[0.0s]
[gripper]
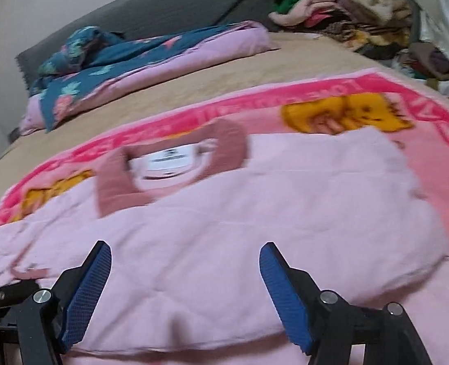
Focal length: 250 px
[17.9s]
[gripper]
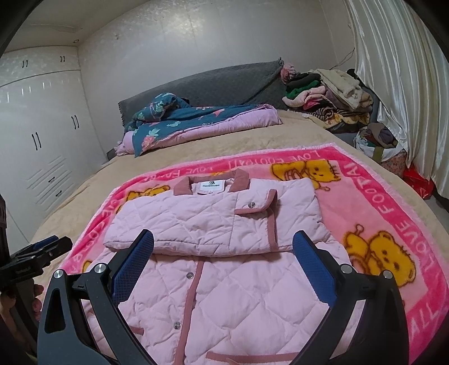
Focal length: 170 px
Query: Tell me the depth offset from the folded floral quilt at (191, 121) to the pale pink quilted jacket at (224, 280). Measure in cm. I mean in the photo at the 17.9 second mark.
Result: -106.7
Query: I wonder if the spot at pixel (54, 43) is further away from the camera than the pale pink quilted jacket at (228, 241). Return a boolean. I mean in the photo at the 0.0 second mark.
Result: True
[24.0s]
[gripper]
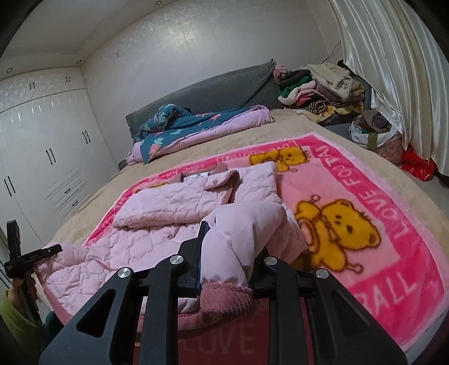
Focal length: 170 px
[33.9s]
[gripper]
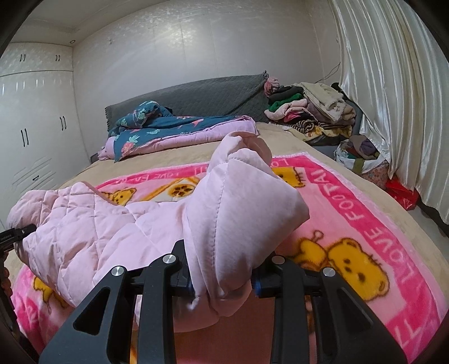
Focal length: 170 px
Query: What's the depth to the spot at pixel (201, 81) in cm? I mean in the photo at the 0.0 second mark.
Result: 86.5
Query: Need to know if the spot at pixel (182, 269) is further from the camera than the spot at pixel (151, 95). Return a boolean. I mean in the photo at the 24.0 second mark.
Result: False
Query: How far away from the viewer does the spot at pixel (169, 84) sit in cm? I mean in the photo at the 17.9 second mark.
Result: 184.3
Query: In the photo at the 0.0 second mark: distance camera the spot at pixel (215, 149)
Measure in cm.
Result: 34.0
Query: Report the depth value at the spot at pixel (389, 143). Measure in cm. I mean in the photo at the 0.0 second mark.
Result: 23.3
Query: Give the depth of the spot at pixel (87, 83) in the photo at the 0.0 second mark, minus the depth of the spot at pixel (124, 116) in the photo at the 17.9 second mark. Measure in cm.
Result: -89.9
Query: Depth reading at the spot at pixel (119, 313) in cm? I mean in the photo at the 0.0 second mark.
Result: 15.1
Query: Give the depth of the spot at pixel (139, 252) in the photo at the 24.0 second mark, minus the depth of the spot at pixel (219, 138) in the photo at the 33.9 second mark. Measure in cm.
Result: -89.1
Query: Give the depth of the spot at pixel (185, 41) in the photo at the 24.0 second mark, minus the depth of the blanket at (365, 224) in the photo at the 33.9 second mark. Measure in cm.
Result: 145.7
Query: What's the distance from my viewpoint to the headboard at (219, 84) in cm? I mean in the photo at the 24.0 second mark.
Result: 189.2
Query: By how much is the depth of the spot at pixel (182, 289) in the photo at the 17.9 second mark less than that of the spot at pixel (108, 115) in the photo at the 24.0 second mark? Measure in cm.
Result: 202.5
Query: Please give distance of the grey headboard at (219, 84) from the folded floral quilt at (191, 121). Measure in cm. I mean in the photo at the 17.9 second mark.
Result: 81.6
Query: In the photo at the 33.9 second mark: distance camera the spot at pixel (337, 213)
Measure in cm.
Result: 33.8
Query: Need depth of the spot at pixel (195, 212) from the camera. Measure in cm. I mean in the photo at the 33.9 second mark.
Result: 9.3
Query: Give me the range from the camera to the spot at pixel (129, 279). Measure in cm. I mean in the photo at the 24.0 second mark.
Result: 5.9
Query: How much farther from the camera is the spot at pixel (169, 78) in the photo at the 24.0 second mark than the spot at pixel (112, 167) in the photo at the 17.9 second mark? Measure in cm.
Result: 74.6
